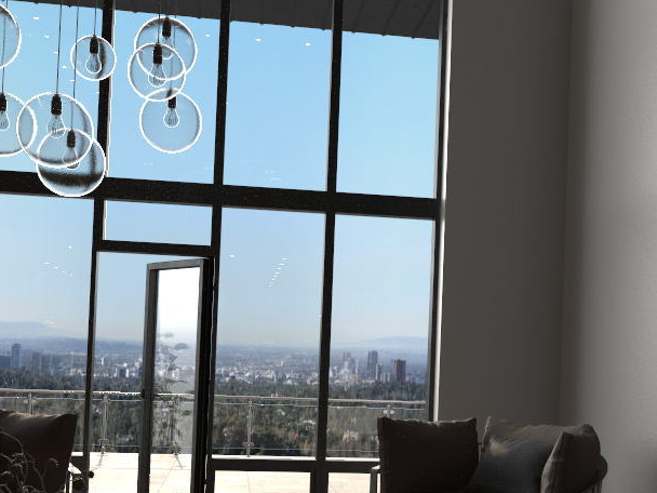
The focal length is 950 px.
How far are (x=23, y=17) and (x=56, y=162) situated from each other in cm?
464

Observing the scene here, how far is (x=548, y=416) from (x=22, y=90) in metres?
4.65

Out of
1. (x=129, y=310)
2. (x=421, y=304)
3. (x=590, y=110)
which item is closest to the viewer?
(x=590, y=110)

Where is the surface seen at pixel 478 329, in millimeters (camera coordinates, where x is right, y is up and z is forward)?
(1144, -631, 7148)

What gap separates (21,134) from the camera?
10.2ft

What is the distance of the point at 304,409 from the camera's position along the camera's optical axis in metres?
7.21

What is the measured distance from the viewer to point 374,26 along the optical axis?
761cm

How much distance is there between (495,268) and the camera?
23.7 feet

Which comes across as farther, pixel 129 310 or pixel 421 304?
pixel 129 310

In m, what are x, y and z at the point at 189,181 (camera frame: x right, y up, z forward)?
(-1.05, 0.49, 7.33)

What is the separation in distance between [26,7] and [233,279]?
8.25ft

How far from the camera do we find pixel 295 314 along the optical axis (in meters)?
7.29

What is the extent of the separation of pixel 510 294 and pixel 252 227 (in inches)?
80.6

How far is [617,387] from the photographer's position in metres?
6.06

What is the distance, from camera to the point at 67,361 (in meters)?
7.08

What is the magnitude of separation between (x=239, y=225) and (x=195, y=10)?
167cm

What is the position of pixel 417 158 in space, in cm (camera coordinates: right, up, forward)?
(71, 69, 753)

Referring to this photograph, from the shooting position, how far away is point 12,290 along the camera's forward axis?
23.3 feet

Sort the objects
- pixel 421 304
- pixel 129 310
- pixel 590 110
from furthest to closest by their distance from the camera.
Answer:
1. pixel 129 310
2. pixel 421 304
3. pixel 590 110

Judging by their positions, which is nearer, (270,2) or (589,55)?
(589,55)

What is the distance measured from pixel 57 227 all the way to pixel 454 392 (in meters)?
3.21

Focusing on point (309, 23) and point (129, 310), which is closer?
point (309, 23)

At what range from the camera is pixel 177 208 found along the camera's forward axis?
23.9 ft
